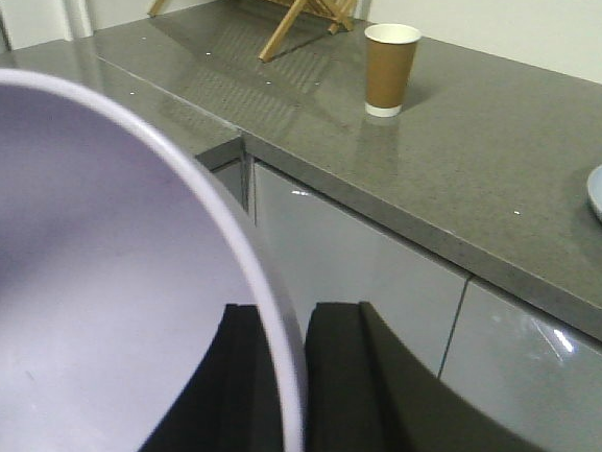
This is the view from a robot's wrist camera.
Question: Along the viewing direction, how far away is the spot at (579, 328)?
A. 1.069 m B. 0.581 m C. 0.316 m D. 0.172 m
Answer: B

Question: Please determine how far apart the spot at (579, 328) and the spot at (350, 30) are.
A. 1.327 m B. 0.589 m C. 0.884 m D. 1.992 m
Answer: C

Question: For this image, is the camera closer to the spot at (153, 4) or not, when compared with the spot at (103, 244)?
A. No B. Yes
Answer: A

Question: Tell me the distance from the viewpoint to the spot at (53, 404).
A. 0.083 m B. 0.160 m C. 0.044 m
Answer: B

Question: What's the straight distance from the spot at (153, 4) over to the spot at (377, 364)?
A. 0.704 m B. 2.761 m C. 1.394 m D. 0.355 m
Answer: C

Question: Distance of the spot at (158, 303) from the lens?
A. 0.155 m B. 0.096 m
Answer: A

